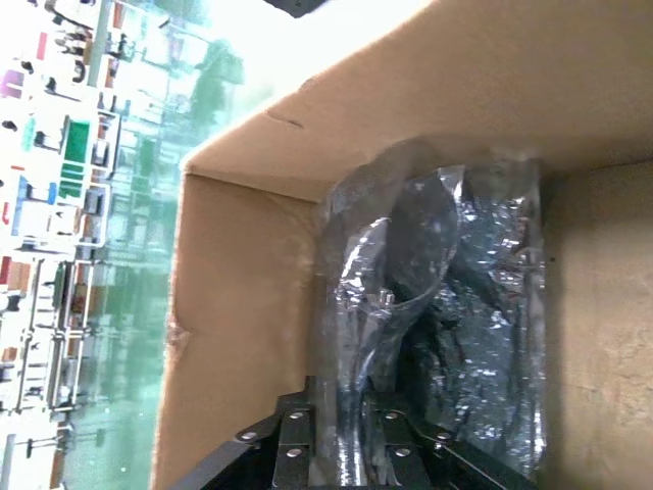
the spot at pixel (516,237) camera depth (centimetres): 21
depth at the bagged graphics card @ (450,306) (centimetres): 22
estimated depth of the spot at pixel (304,324) (centimetres): 31
the spot at pixel (149,210) distance from viewpoint (centimetres): 389
